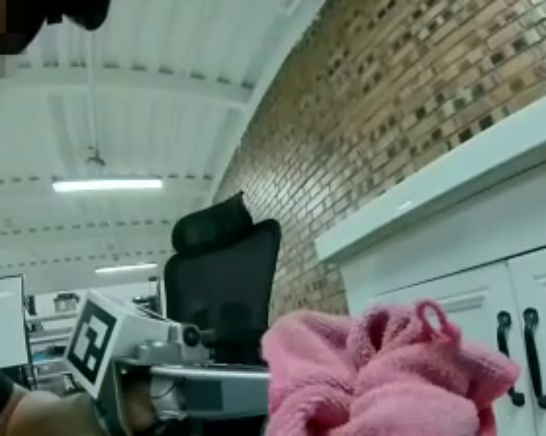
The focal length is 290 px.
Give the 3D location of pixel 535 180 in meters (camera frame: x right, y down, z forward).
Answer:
(0.284, -0.061, 0.252)

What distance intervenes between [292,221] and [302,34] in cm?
124.7

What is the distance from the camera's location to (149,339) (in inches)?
8.90

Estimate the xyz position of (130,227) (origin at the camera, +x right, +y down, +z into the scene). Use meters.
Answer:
(-2.258, 0.085, 4.873)

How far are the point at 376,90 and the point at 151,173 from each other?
3401 millimetres

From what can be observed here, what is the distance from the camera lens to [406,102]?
41.27 inches

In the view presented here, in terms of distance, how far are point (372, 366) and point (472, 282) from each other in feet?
1.086

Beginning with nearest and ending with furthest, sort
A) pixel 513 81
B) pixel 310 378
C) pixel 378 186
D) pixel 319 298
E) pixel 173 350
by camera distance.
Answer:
pixel 310 378
pixel 173 350
pixel 513 81
pixel 378 186
pixel 319 298

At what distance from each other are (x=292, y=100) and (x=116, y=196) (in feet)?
10.257

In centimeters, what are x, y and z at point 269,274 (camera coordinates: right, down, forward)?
(-1.6, 17.5, 94.2)

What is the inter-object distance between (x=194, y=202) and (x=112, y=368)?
14.432 feet

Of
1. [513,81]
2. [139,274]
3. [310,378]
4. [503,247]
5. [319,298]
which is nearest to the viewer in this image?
[310,378]

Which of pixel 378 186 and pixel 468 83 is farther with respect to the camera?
pixel 378 186

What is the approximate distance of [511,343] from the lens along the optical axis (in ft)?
0.824

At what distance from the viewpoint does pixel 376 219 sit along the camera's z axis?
1.448ft

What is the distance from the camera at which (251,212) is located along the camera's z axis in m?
2.615

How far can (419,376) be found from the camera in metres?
0.071

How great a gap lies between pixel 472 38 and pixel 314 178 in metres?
1.022

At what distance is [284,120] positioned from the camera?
2065mm

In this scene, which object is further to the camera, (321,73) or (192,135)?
(192,135)

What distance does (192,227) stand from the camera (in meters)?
1.207

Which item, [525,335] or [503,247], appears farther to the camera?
[503,247]

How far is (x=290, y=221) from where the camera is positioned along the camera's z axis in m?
1.903
